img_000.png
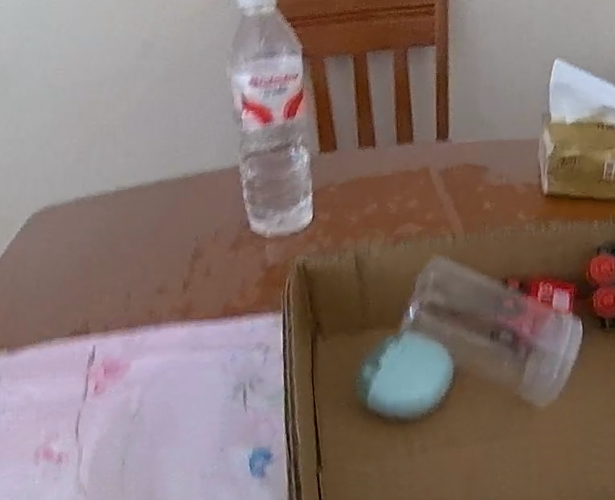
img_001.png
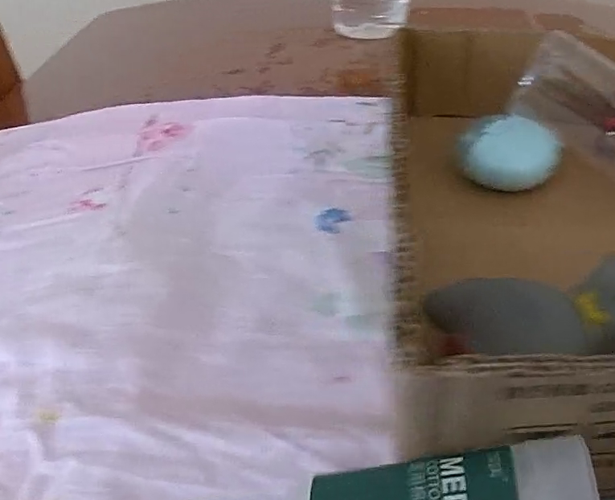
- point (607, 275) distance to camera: 0.18 m
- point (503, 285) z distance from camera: 0.18 m
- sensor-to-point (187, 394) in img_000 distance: 0.37 m
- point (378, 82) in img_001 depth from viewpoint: 0.42 m
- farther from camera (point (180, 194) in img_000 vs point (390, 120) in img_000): point (390, 120) in img_000
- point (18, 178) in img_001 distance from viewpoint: 0.37 m
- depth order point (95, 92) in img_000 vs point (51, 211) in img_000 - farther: point (95, 92) in img_000
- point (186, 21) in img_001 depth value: 0.58 m
